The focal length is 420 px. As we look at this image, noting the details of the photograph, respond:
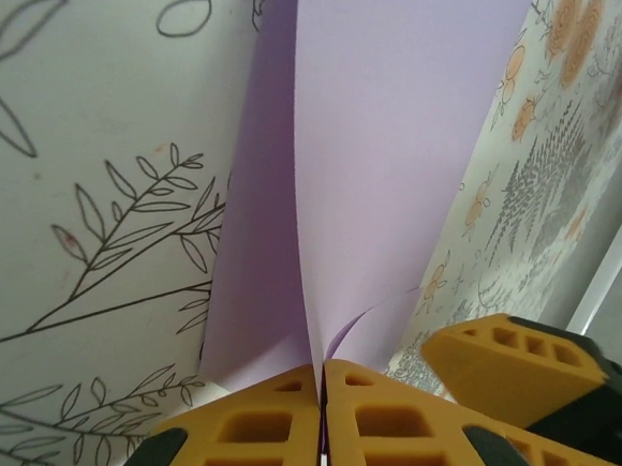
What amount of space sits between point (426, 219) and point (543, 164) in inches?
5.37

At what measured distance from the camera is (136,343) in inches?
2.82

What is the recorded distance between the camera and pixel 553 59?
0.561 feet

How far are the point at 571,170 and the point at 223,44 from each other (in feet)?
1.06

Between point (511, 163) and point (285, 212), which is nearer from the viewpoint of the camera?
point (285, 212)

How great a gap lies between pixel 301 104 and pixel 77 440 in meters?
0.07

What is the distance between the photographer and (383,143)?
0.10m

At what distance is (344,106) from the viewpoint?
0.278 feet

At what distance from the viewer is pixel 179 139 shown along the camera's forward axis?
6.1 cm

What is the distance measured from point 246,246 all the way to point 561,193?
314 mm

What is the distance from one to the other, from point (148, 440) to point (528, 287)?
40.9cm

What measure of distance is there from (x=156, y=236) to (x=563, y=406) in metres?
0.17

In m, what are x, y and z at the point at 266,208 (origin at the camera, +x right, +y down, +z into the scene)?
(-0.008, -0.005, 0.080)

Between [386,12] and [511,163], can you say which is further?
[511,163]

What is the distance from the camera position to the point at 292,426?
6.5cm

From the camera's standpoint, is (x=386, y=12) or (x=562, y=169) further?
(x=562, y=169)

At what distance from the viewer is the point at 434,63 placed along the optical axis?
10.4 cm

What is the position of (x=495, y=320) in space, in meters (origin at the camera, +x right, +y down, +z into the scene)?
(0.076, 0.036, 0.174)

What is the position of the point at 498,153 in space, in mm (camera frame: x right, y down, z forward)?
(75, -32, 168)

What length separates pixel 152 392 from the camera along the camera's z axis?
0.261 feet

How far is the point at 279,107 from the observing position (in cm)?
7.2

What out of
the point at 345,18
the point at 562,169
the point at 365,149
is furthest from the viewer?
the point at 562,169

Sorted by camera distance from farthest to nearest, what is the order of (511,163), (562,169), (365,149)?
(562,169)
(511,163)
(365,149)
